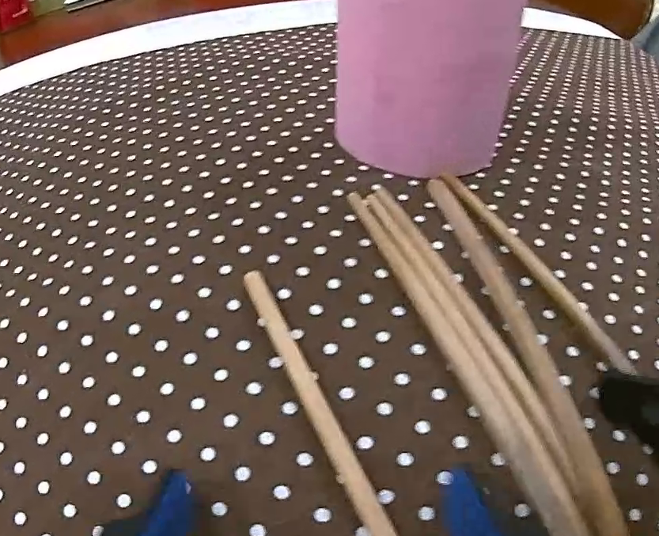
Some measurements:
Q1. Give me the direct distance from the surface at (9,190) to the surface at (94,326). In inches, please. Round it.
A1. Roughly 5 inches.

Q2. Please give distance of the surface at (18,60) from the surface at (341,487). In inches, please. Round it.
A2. Roughly 20 inches.

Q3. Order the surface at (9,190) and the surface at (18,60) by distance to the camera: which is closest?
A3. The surface at (9,190).

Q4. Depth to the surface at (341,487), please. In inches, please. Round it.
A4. Roughly 5 inches.

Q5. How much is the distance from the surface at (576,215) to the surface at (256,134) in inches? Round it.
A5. Roughly 6 inches.

